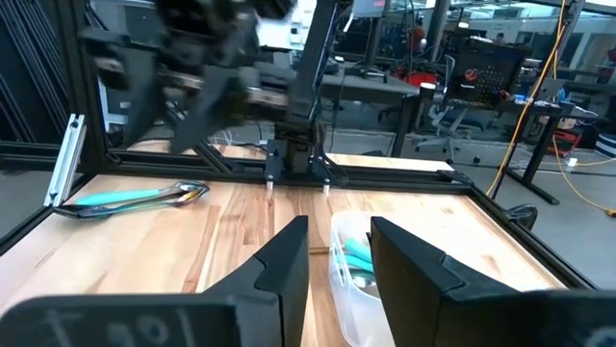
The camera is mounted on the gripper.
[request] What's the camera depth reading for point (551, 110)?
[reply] 2.419 m
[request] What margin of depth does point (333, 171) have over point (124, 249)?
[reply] 0.243 m
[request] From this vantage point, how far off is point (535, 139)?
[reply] 3.381 m
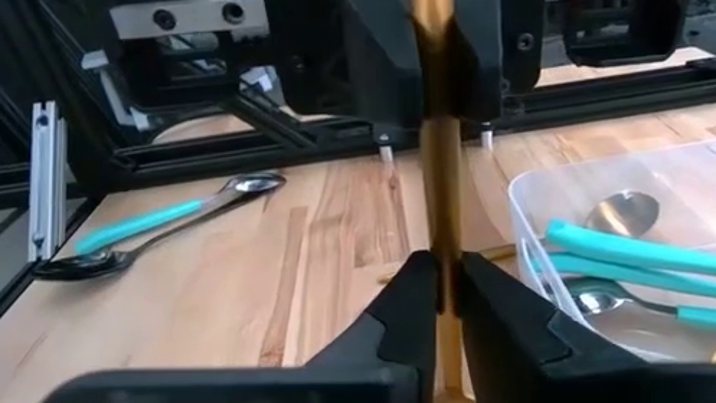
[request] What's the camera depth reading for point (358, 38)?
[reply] 0.094 m
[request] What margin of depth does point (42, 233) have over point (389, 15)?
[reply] 0.369 m
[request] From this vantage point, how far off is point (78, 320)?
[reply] 0.367 m
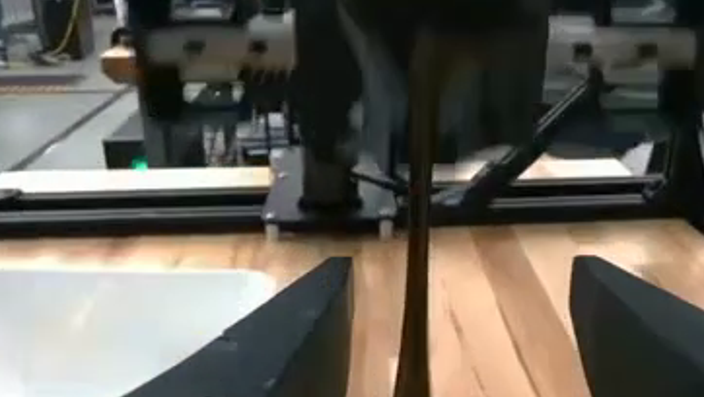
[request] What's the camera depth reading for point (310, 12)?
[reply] 0.177 m
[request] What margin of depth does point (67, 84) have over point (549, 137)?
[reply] 3.983 m
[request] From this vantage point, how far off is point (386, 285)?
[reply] 0.533 m
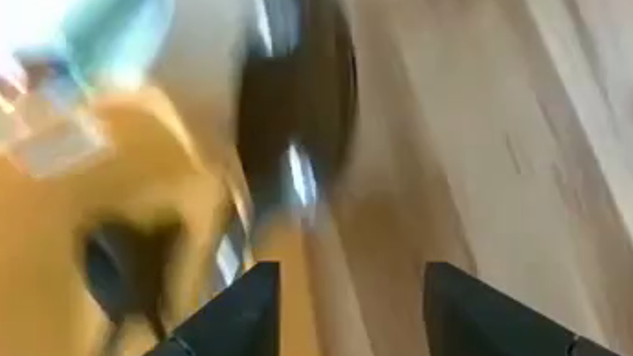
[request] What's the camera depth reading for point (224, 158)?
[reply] 0.172 m
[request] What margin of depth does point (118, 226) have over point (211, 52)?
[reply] 0.058 m
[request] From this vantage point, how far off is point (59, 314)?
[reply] 0.257 m
